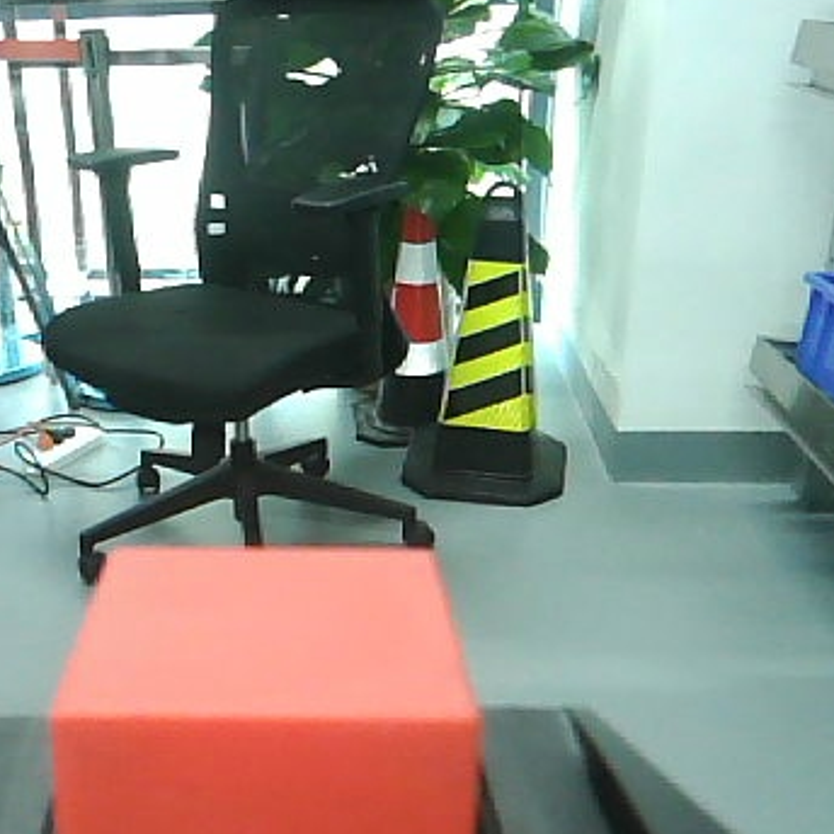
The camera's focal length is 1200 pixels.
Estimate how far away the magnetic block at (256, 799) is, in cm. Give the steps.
Real span ~ 3.1 cm
Endpoints: (55, 795), (479, 804)
Span in pixels = sqrt((479 - 55)**2 + (804 - 795)**2) = 424 px
Distance = focal length * real span / span in pixels = 1200 * 3.1 / 424 = 8.8 cm
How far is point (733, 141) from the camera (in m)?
2.147
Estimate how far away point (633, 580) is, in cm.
207.7
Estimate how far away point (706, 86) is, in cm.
212.0
